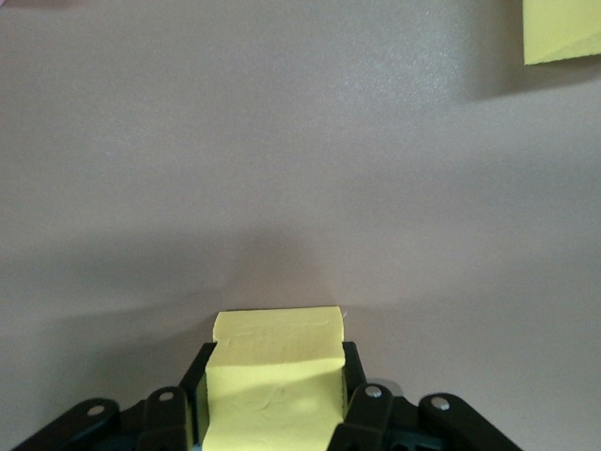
distance from camera to the yellow block located at <274, 376> (cm)? Roughly is fine. Just the number.
Answer: 13
How far away does the point at <531, 245> sit from the point where this was shot (cm)? Roughly is fine. Just the number.
Answer: 19
How far away from the viewer does the point at <551, 399> sit (cm)? Roughly is fine. Just the number.
Answer: 20
